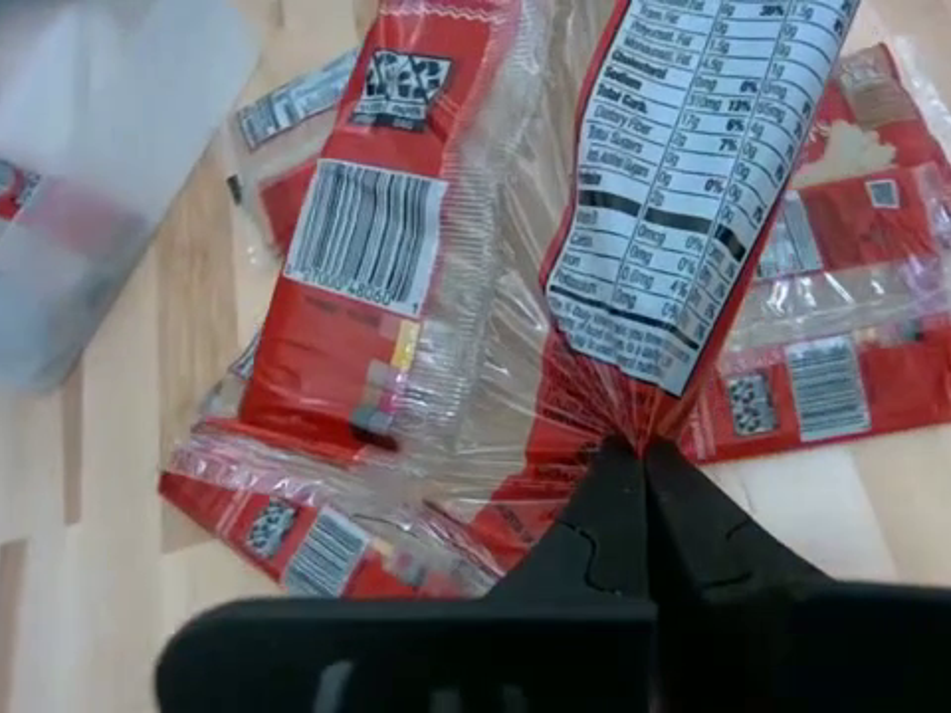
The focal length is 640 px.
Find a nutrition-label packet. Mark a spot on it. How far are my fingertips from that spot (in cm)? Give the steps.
Where the fingertips would meet: at (620, 469), depth: about 10.9 cm
Nutrition-label packet: at (716, 68), depth: about 12.5 cm
Forward = object depth - fingertip depth = 12.5 - 10.9 = 1.6 cm
Right of the fingertips: about 2.1 cm
Down from the fingertips: about -7.6 cm
Straight-line distance = sqrt(forward^2 + right^2 + down^2) = sqrt(1.6^2 + 2.1^2 + (-7.6)^2) = 8.0 cm
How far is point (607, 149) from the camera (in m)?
0.13
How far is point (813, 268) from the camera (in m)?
0.27
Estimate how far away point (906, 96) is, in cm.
29.2
